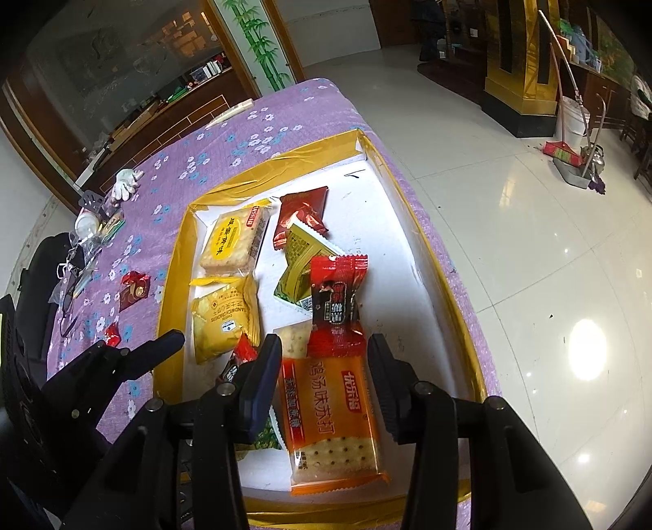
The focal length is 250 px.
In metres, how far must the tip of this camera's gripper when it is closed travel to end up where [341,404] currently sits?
0.042

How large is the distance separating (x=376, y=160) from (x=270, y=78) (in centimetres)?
126.2

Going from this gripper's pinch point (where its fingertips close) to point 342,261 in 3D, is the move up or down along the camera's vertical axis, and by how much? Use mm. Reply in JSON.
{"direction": "up", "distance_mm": 45}

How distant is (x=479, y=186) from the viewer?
1134 mm

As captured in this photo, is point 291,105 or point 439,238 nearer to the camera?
point 439,238

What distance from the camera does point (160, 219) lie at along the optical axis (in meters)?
0.371

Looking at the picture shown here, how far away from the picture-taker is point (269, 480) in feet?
0.450

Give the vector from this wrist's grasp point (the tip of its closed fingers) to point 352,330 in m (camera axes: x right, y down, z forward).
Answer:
(0.016, -0.003, 0.017)

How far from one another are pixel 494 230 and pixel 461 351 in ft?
3.868

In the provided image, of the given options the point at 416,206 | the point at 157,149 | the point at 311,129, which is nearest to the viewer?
the point at 416,206

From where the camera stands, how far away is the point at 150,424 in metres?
0.053

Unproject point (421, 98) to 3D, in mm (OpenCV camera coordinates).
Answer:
(875, -1589, 1730)

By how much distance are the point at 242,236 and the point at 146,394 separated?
0.703 ft

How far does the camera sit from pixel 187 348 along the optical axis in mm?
214

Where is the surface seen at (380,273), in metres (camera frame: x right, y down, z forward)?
(0.043, -0.001, 0.191)

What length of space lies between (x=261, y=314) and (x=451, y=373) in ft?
0.514

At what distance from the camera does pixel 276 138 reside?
375 mm

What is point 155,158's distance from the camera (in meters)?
0.548

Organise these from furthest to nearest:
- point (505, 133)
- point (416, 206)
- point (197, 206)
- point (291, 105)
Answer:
point (505, 133) → point (291, 105) → point (197, 206) → point (416, 206)

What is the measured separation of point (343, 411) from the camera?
0.133 m

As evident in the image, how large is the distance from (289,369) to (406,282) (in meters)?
0.104

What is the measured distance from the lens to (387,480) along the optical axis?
105 mm

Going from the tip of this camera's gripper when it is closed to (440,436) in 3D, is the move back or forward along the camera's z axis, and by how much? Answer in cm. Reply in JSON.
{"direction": "back", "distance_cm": 7.8}

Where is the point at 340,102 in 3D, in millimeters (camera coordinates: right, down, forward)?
(30, -327, 394)

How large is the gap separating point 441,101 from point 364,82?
102.6 centimetres

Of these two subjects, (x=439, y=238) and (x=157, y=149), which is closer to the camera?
(x=439, y=238)

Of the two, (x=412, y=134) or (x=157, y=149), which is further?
(x=412, y=134)
